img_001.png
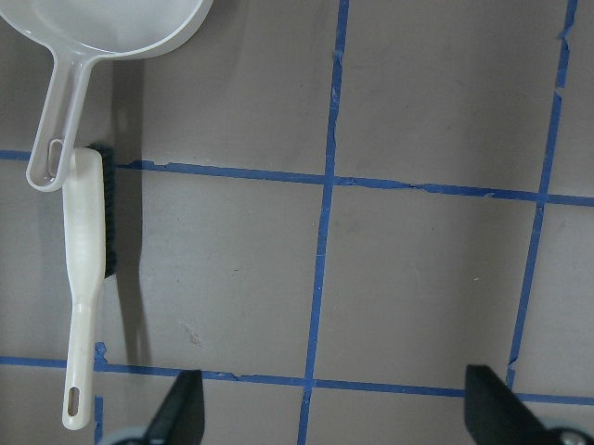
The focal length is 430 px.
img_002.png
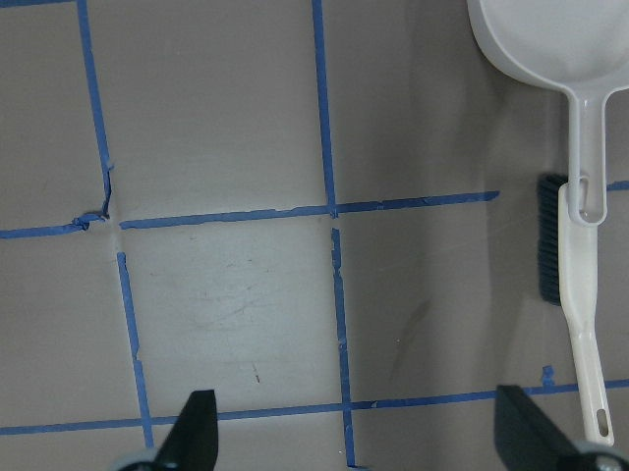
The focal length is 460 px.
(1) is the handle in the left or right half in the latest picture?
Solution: right
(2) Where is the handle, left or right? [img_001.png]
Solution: left
